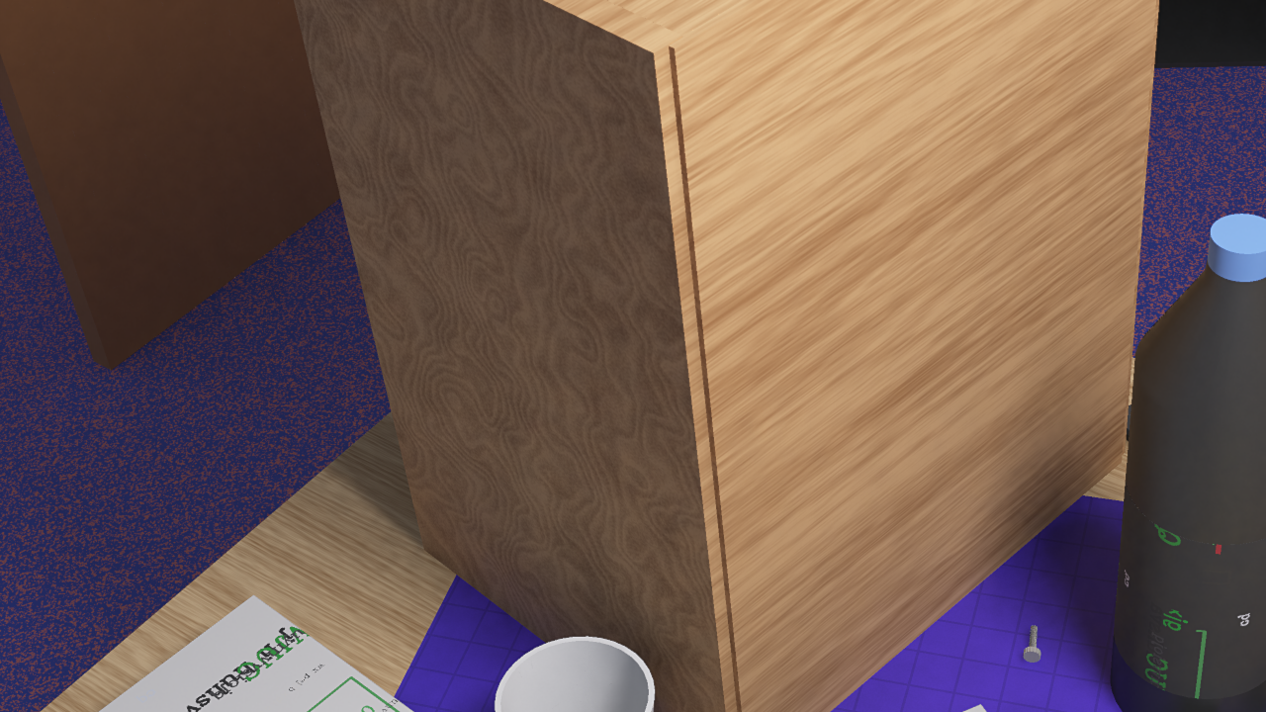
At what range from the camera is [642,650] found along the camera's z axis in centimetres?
110.0

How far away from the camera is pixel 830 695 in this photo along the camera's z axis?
44.40 inches

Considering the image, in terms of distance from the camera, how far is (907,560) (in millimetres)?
1123

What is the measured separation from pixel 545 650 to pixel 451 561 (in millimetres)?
179

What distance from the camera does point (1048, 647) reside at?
1.155 meters

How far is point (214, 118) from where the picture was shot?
2.530 m

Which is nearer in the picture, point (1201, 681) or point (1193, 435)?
point (1193, 435)

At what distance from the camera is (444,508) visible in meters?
1.206

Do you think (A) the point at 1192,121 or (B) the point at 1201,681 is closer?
(B) the point at 1201,681

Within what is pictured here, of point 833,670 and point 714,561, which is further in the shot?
point 833,670

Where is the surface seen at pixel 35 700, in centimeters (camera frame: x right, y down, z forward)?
(-62.4, 36.0, 213.5)

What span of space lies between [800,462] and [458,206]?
0.209m

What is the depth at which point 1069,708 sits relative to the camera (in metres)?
1.121

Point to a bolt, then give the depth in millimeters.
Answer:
(1032, 649), 1143 millimeters

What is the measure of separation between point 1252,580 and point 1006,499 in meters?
0.190

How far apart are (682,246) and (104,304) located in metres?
1.749

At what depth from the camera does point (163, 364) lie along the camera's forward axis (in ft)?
8.334

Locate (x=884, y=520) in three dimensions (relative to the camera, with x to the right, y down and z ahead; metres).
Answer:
(0.134, 0.087, 1.086)
